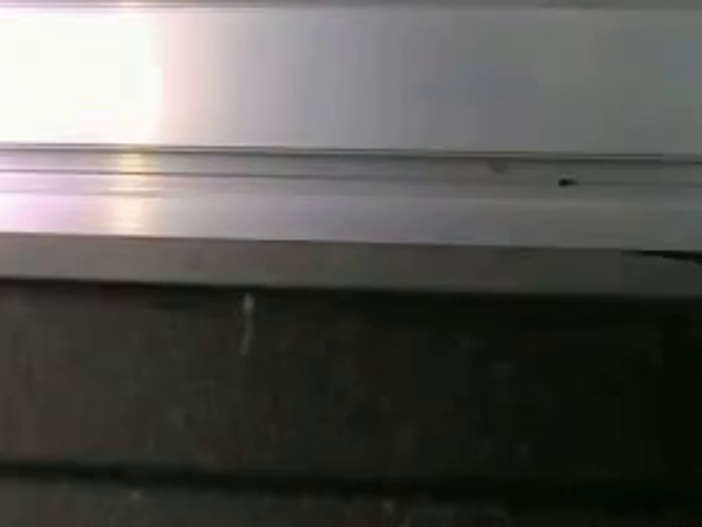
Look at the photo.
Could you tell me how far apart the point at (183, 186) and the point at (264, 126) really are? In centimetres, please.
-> 2.0 centimetres
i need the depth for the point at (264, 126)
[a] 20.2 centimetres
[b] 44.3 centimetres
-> [a] 20.2 centimetres
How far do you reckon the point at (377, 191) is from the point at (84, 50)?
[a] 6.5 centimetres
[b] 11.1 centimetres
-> [a] 6.5 centimetres
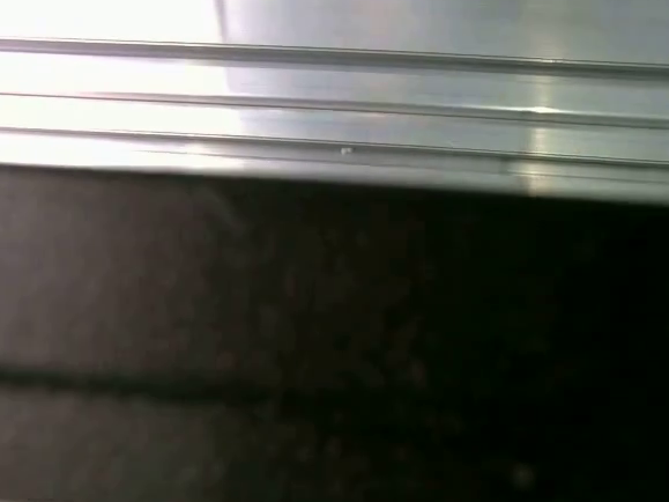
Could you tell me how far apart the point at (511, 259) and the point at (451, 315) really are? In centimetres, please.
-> 3.1 centimetres
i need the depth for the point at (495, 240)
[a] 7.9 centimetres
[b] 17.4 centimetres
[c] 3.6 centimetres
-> [b] 17.4 centimetres
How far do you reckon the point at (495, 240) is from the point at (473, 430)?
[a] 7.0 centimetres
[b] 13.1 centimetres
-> [a] 7.0 centimetres
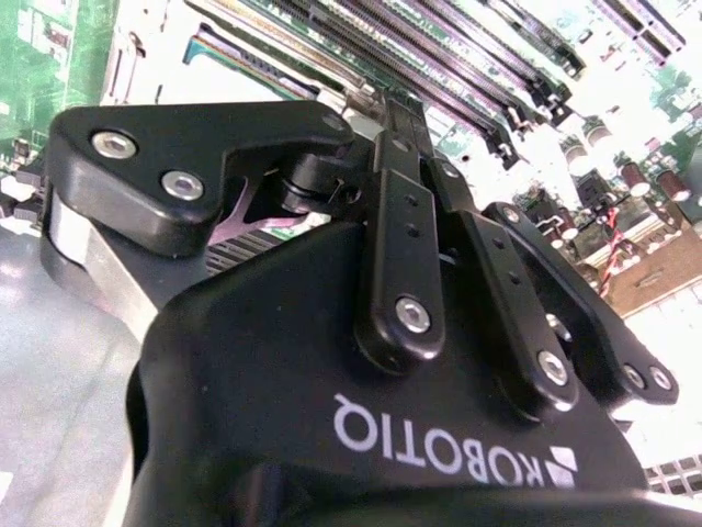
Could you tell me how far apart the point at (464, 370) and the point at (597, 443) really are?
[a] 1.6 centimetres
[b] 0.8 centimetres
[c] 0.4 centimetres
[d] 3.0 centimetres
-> [d] 3.0 centimetres
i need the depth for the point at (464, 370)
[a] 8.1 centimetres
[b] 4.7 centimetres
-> [a] 8.1 centimetres
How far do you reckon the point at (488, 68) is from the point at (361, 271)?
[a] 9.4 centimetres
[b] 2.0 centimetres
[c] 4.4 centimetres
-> [a] 9.4 centimetres
